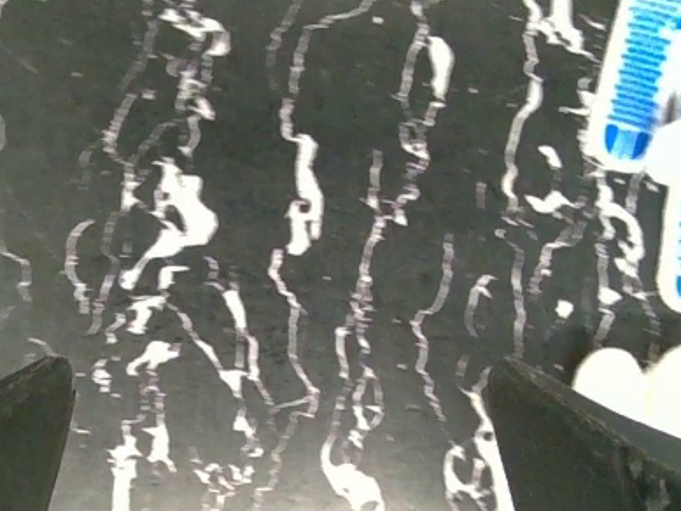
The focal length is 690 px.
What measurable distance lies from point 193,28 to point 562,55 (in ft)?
0.540

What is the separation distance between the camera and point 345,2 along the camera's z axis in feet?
1.011

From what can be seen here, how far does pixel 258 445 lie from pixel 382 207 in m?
0.118

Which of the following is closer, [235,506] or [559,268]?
[235,506]

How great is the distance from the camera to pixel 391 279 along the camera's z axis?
12.03 inches

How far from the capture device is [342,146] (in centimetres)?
30.5

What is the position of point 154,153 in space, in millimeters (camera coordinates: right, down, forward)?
(-81, -44, 295)

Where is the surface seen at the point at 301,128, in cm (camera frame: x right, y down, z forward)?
(-1.7, -5.5, 30.3)

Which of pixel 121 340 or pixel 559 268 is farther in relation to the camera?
pixel 559 268

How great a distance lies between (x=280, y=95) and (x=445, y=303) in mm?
117

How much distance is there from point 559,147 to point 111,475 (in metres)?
0.245

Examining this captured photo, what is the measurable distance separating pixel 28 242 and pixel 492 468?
22.7 centimetres

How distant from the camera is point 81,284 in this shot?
28.9 cm

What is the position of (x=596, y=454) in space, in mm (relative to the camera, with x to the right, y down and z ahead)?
(37, 29, 100)

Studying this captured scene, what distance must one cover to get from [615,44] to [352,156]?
12.7 centimetres

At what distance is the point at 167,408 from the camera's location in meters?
0.291

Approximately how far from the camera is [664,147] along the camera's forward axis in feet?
1.001

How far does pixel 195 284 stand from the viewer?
0.968ft

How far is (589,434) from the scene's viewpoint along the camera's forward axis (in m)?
0.103

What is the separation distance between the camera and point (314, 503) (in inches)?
11.70
